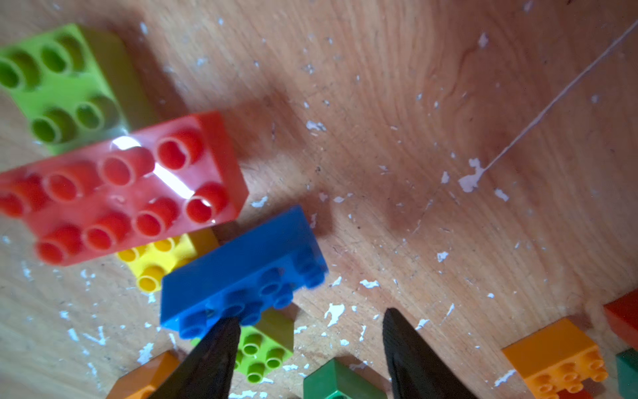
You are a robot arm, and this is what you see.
The 3D distance between point (x=104, y=124) and point (x=55, y=109) comes to 17 mm.
Looking at point (x=185, y=171) and point (x=382, y=279), what sits nearer the lens is point (x=185, y=171).
Measured from the camera, point (x=146, y=237) is 67 mm away.
Of point (x=412, y=187) and point (x=104, y=124), the one sitting further away is point (x=412, y=187).
